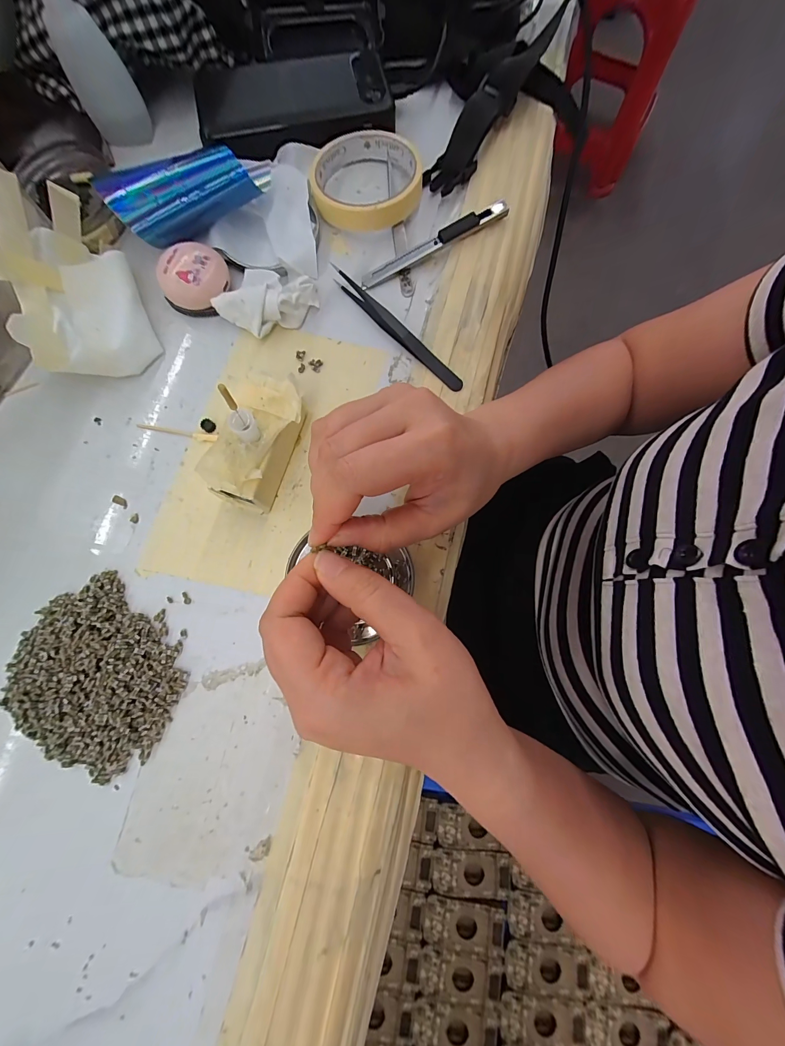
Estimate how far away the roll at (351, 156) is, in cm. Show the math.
Edges: (308, 181), (421, 181)
True span ≈ 9.0 cm
Span in the image = 421 − 308 = 113 px
Focal length ≈ 340 px
Distance from the camera = focal length × true span / span in the image = 340 × 9.0 / 113 = 27.1 cm
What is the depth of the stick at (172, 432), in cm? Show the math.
Edges: (137, 427), (216, 437)
True span ≈ 5.6 cm
Span in the image = √((216 − 137)² + (437 − 427)²) = 80 px
Distance from the camera = focal length × true span / span in the image = 340 × 5.6 / 80 = 23.8 cm
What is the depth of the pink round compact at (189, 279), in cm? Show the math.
Edges: (193, 241), (193, 316)
True span ≈ 5.5 cm
Span in the image = 316 − 241 = 75 px
Distance from the camera = focal length × true span / span in the image = 340 × 5.5 / 75 = 24.9 cm
